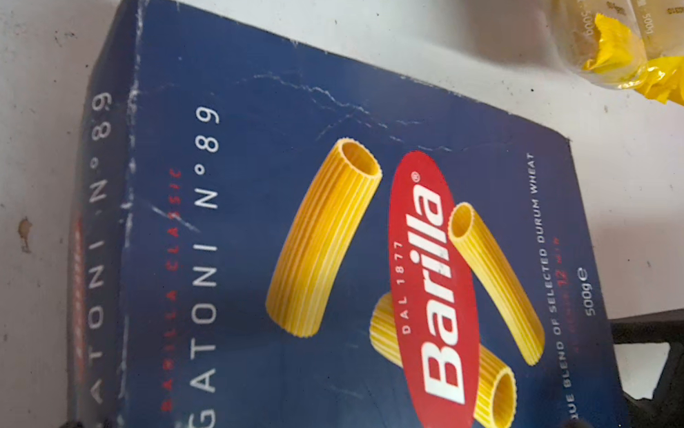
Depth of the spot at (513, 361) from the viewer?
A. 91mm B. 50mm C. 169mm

C

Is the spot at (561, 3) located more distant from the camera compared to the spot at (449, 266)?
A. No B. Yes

B

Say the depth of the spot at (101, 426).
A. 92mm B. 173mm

A

